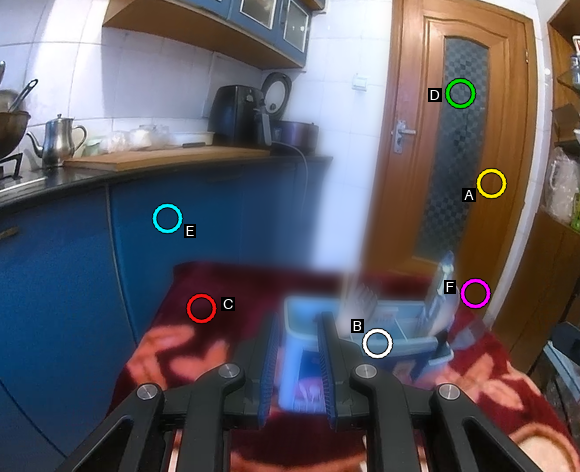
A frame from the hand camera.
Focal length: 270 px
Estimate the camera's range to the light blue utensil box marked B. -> About 209mm
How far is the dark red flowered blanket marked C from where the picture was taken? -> About 398mm
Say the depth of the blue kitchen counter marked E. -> About 614mm
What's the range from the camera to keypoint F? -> About 1271mm
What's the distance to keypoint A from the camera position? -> About 1107mm
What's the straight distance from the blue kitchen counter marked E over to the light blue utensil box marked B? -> About 566mm
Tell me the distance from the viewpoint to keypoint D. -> About 1057mm
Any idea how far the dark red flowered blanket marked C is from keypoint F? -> About 1504mm
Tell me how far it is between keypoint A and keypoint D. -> About 495mm
